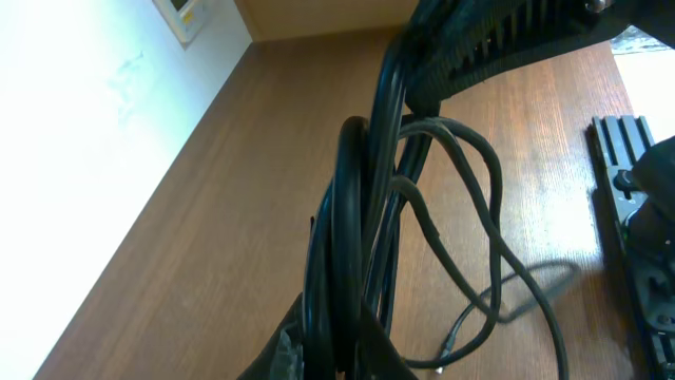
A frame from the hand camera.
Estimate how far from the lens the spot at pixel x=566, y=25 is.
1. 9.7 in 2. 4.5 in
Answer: 2.
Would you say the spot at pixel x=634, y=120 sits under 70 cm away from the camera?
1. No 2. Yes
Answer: 2.
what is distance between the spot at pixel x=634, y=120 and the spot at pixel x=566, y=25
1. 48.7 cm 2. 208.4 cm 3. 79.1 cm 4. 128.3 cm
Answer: 1.
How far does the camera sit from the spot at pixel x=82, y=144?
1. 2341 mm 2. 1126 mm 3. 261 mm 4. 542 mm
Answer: 4.
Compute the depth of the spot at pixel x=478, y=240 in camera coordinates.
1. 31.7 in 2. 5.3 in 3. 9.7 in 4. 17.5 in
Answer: 4.
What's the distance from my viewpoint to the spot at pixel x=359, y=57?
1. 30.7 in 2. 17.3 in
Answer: 1.
